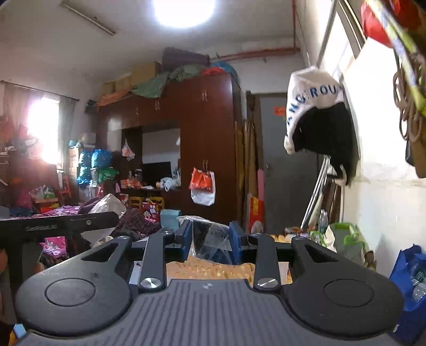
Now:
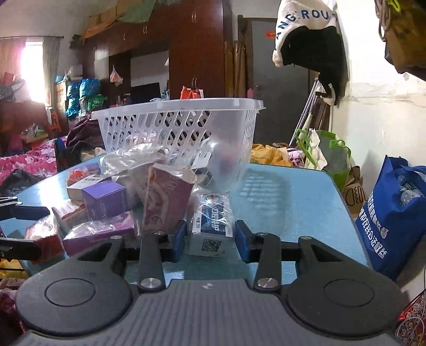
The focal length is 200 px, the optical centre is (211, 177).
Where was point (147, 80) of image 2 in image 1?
[159, 158]
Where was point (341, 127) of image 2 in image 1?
[354, 209]
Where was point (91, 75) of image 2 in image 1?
[103, 146]
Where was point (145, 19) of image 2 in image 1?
[157, 95]
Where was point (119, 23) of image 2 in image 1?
[133, 96]
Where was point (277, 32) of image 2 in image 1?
[288, 116]
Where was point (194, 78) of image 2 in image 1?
[205, 160]
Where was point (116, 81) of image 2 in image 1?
[128, 155]
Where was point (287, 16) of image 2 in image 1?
[297, 98]
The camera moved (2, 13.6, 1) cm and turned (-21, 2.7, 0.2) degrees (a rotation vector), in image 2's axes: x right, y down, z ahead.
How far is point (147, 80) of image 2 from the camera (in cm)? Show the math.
Same point in image 1: (159, 158)
Lens distortion: too large to triangulate
Depth by eye ≈ 293.9 cm
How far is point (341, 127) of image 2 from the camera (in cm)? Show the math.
Same point in image 1: (354, 209)
Lens distortion: too large to triangulate
Depth by eye ≈ 108.4 cm
